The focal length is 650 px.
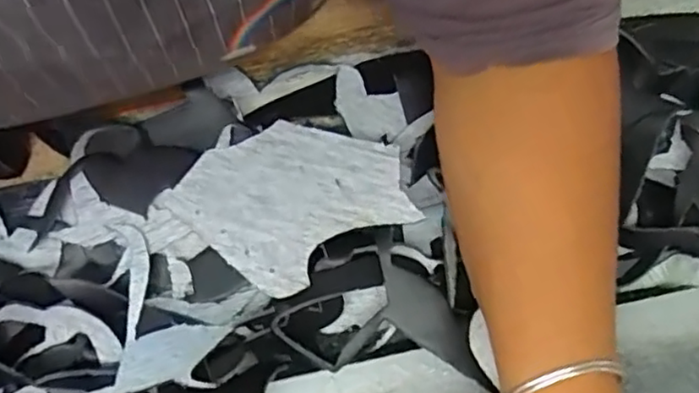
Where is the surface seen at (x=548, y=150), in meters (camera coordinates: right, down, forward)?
(0.101, -0.024, 0.325)

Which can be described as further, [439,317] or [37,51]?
[439,317]

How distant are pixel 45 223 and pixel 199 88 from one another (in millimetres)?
119

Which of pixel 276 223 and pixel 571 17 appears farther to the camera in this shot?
pixel 276 223

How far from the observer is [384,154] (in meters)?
0.371

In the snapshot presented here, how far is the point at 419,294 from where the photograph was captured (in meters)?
0.350

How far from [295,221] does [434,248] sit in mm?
84

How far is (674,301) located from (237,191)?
25.6 centimetres

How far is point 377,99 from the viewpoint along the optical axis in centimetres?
40.6

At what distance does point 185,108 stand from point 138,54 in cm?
14.1

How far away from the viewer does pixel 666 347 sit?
351mm

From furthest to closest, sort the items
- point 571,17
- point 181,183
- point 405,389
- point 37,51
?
point 181,183 → point 405,389 → point 571,17 → point 37,51

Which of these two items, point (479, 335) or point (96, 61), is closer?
point (96, 61)

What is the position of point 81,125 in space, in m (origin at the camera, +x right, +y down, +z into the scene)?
(-0.157, -0.042, 0.389)

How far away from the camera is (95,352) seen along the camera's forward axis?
14.85 inches

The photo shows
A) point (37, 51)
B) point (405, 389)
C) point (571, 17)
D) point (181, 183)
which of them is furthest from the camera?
point (181, 183)

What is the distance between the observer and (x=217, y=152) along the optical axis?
15.26 inches

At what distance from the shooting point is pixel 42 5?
21.5cm

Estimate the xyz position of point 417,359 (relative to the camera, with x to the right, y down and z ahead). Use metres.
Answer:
(0.036, 0.087, 0.351)

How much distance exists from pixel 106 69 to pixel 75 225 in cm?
15.9

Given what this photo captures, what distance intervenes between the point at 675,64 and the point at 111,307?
0.374 meters

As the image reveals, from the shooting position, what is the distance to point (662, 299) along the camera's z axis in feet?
1.186

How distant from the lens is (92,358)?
14.90 inches
